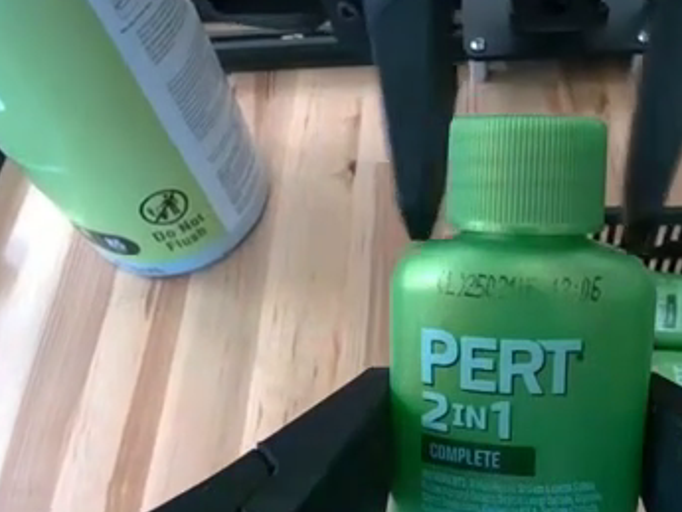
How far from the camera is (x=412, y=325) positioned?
9.0 centimetres

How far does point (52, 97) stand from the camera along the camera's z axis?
27.9 cm

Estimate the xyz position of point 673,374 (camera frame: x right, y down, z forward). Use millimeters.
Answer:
(150, 53, 267)

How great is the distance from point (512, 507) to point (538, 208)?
41 millimetres

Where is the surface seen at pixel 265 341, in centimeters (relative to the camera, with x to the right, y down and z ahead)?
(-3.8, 4.6, 35.3)

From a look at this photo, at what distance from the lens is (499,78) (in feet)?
1.408

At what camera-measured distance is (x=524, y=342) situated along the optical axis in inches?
3.18

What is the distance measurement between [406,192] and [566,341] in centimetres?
4.0

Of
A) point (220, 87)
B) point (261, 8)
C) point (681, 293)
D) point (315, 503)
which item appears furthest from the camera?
point (220, 87)

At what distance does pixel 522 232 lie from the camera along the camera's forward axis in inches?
3.40

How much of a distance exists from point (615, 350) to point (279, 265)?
0.306 m

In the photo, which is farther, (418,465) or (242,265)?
(242,265)

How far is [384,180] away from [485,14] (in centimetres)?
13.5

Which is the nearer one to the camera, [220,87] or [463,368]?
[463,368]

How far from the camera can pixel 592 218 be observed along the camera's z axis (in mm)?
88

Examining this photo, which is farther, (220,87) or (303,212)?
(303,212)

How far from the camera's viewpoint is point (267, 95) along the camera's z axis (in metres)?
0.460

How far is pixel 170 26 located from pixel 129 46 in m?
0.023

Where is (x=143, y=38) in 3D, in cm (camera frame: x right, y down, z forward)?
(-7.7, -8.7, 28.1)

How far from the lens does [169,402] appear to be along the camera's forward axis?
344mm

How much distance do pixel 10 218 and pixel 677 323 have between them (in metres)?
0.396

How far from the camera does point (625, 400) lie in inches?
3.24

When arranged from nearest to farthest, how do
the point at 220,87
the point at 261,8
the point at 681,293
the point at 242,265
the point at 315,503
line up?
the point at 315,503, the point at 261,8, the point at 681,293, the point at 220,87, the point at 242,265
